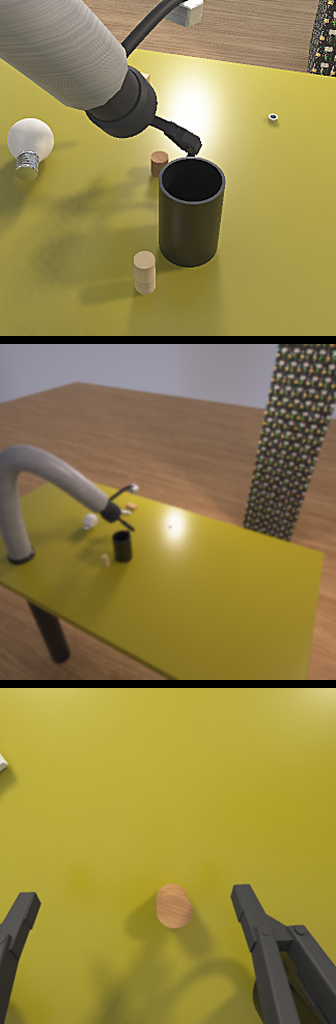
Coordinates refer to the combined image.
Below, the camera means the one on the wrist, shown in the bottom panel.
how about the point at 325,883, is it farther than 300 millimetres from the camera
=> no
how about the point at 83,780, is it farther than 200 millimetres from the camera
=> no
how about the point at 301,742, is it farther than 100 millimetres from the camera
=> yes
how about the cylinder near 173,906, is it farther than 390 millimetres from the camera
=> no
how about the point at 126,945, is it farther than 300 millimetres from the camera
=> no
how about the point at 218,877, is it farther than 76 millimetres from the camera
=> yes
